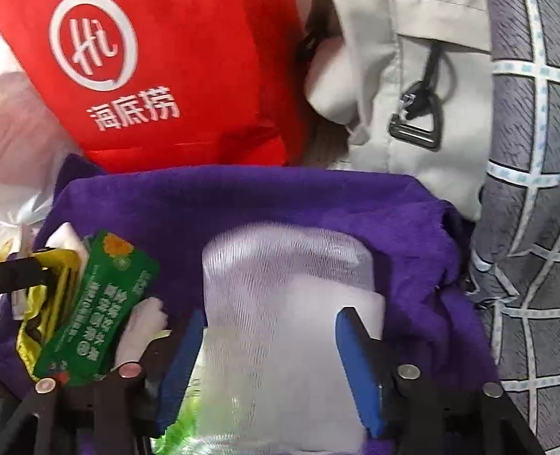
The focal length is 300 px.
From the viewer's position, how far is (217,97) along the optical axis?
178mm

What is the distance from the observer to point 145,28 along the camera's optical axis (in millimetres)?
139

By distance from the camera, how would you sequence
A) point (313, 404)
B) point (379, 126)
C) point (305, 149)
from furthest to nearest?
point (305, 149) > point (379, 126) > point (313, 404)

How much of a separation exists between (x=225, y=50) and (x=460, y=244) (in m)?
0.16

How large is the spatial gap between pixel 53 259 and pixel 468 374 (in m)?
0.26

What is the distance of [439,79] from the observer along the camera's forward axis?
13.4cm

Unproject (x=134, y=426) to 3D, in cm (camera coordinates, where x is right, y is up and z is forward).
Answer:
(-3.4, -4.7, 5.3)

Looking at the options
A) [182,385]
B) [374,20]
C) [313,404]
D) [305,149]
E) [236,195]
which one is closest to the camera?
[182,385]

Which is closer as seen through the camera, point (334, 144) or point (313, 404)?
point (313, 404)

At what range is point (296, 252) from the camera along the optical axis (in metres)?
0.14

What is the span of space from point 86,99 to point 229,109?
130mm

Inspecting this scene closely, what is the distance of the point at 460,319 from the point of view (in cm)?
12.0

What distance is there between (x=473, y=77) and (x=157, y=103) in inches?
7.98

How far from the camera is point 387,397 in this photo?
0.215 ft

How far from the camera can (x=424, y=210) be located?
13.4cm

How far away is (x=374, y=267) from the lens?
6.20 inches

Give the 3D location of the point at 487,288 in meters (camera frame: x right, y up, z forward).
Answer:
(0.102, -0.028, 0.118)

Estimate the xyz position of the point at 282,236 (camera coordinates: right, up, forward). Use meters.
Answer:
(0.001, -0.004, 0.148)

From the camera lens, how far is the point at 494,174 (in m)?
0.10

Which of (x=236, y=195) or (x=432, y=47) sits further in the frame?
(x=236, y=195)

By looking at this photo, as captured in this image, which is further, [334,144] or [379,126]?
[334,144]

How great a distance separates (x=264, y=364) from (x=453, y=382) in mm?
86

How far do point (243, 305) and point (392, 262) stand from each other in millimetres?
80
